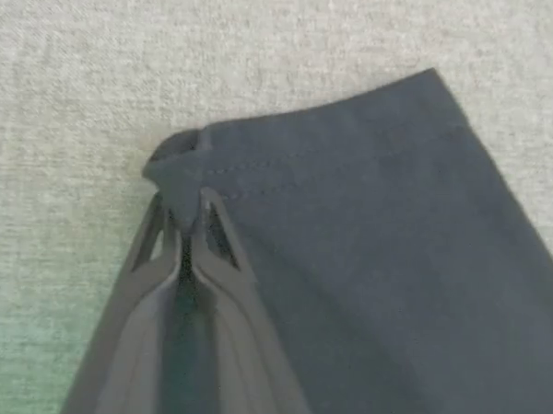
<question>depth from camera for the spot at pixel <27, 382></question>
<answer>About 113 mm</answer>
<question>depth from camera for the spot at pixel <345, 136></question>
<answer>About 145 mm</answer>
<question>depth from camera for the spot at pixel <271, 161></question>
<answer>About 138 mm</answer>
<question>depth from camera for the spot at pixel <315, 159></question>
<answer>About 141 mm</answer>
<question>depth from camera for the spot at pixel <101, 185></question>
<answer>About 124 mm</answer>
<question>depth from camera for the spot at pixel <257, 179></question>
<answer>About 136 mm</answer>
